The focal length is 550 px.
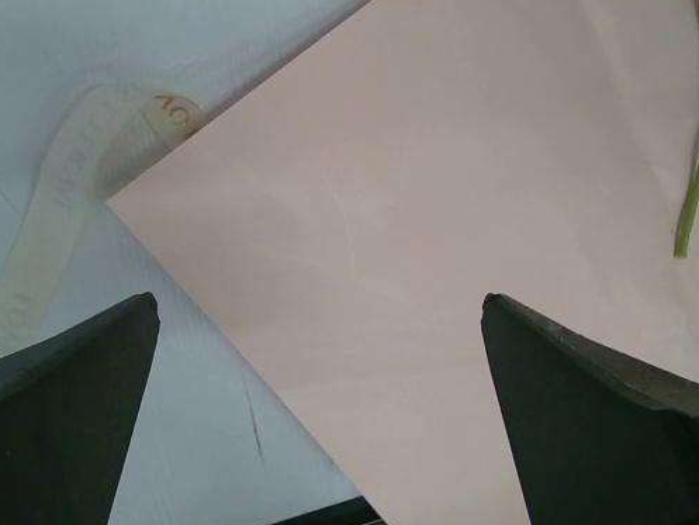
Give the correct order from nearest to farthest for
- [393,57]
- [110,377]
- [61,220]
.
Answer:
[110,377]
[61,220]
[393,57]

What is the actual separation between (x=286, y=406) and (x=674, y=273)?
0.267 meters

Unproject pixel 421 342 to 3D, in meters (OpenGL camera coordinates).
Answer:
(0.042, -0.047, -0.329)

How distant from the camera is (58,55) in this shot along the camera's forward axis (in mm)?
240

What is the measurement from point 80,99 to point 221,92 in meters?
0.065

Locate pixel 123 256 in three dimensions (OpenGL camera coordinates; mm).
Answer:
(-113, 3, -269)

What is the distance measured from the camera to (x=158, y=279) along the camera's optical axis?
0.276 meters

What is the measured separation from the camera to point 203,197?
27.0cm

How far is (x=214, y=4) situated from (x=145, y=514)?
0.273m

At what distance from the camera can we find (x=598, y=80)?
1.052 feet

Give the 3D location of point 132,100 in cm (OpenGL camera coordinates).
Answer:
(-10.2, 7.6, -25.2)

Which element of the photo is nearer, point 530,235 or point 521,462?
point 521,462

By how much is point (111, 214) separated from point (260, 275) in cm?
8.0

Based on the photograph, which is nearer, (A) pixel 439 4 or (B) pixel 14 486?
(B) pixel 14 486

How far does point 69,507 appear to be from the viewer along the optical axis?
0.099 meters

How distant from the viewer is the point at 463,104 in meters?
0.300

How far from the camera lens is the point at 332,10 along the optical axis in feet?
0.883

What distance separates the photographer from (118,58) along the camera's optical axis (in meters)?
0.247

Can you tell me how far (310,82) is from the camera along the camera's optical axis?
273mm

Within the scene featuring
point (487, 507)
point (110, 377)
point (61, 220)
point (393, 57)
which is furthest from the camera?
point (487, 507)

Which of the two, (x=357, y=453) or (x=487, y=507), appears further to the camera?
(x=487, y=507)

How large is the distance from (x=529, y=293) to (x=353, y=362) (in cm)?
11.6
